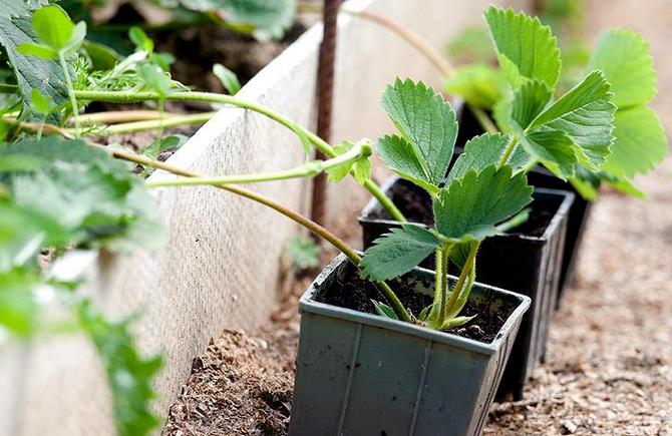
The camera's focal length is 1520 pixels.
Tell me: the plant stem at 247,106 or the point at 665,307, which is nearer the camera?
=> The plant stem at 247,106 is nearer the lens.
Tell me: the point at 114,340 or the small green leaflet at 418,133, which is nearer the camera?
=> The point at 114,340 is nearer the lens.
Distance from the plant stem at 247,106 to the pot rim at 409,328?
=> Best guess: 139 mm.
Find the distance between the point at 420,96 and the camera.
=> That's 703 mm.
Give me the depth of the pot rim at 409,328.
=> Depth: 658 mm.
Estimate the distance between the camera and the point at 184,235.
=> Estimated at 698 mm.
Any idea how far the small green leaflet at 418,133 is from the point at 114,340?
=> Somewhere around 199 mm.
